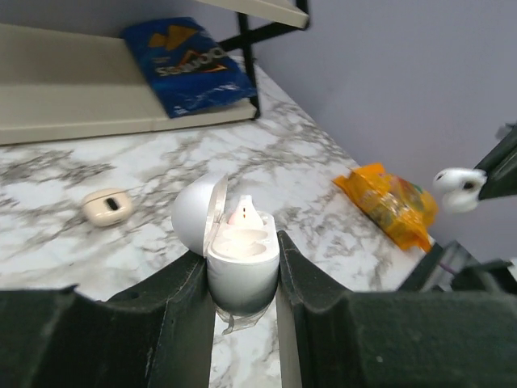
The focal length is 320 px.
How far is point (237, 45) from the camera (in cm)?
65.9
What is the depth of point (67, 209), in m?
0.364
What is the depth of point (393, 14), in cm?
68.7
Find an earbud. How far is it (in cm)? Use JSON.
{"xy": [245, 216], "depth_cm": 12.5}
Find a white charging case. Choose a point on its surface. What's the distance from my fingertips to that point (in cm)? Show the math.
Where the fingertips would meet: pixel (247, 237), depth ≈ 14.9 cm
White charging case: pixel (243, 255), depth ≈ 9.8 cm
Forward = object depth - fingertip depth = 9.8 - 14.9 = -5.1 cm
Right of the fingertips ≈ 0.1 cm
Down from the fingertips ≈ -0.1 cm
Distance = √(forward² + right² + down²) = √((-5.1)² + 0.1² + (-0.1)²) = 5.1 cm
